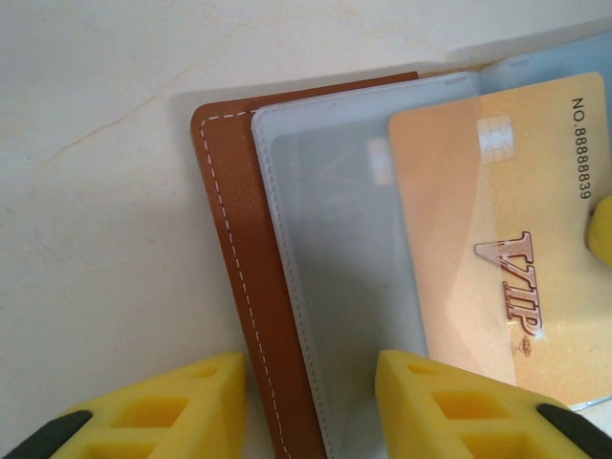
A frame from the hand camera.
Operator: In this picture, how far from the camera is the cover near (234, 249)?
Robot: The depth is 86mm.
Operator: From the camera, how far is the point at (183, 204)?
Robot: The depth is 90mm.
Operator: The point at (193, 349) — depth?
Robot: 92mm.
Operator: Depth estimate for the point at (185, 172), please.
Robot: 90mm.
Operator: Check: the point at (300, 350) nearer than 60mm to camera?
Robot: No.
